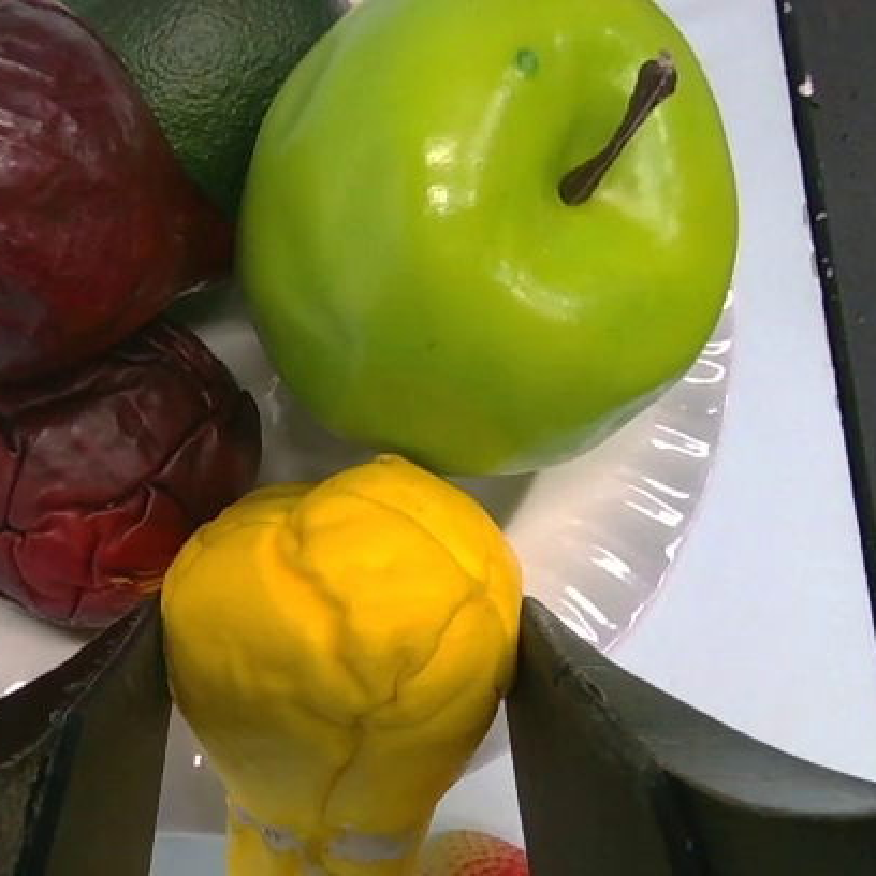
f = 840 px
After a vertical flip (top swapped with bottom), which half of the image would the part of the white plate @ (625, 535) be in, left or right? right
If a reach ended at the green apple instead of the yellow banana, which way must the arm go to fix it, right or left? left
If the camera image were flipped horizontally, on which side of the green apple would the yellow banana appear, right or left? right
To hold on to the white plate @ (625, 535) for as long as possible while panning, which way should the camera go, left or right? right
